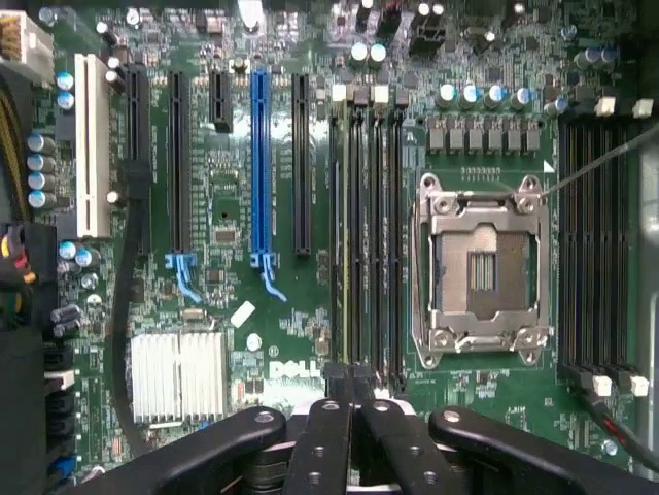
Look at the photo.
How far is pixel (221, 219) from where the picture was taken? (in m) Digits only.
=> 0.210
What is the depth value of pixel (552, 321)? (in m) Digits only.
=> 0.221
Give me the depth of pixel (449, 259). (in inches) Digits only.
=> 8.5
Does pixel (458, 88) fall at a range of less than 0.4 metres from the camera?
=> Yes.
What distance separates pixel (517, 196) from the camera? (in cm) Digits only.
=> 21.4
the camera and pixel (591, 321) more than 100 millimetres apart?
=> Yes.
